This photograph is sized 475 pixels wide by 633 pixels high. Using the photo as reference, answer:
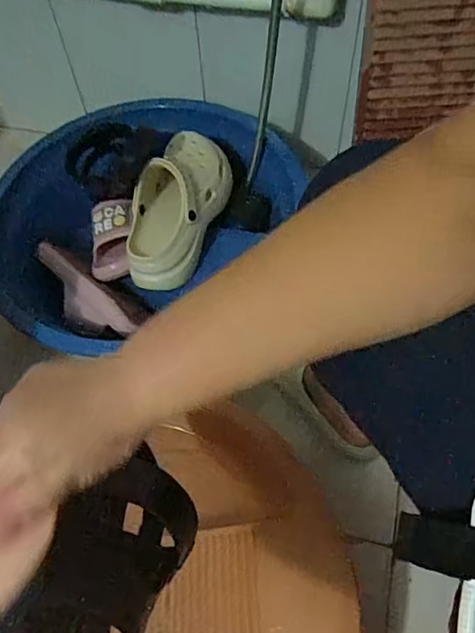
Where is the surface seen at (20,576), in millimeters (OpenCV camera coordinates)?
(-104, 125, 246)

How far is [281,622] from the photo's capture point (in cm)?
51.5

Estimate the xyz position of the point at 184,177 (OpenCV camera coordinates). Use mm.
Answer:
(-76, -197, 756)

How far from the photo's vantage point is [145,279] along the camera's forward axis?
2.444 feet

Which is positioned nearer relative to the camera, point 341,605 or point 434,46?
point 341,605

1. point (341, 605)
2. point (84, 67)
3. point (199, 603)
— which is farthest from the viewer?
point (84, 67)

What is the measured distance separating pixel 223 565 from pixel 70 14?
906 millimetres

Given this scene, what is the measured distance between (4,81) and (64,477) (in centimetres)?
102.7

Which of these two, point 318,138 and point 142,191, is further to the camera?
point 318,138

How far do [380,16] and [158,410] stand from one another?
611 millimetres

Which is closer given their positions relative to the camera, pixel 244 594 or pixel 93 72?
pixel 244 594

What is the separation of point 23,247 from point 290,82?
20.62 inches

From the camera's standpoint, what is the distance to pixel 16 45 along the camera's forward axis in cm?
99.4

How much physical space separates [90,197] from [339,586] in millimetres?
663

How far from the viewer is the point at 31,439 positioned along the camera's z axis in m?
0.27

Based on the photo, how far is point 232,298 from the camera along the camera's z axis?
292 mm

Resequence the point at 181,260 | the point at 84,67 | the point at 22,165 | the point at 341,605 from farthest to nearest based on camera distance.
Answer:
the point at 84,67, the point at 22,165, the point at 181,260, the point at 341,605

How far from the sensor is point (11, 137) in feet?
3.67

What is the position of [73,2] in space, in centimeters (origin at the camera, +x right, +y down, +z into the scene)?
(-27.5, -52.4, 89.5)

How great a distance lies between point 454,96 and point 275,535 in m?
0.62

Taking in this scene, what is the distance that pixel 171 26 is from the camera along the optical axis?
2.914 ft

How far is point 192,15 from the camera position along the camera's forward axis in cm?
84.9

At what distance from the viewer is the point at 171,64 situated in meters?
0.97
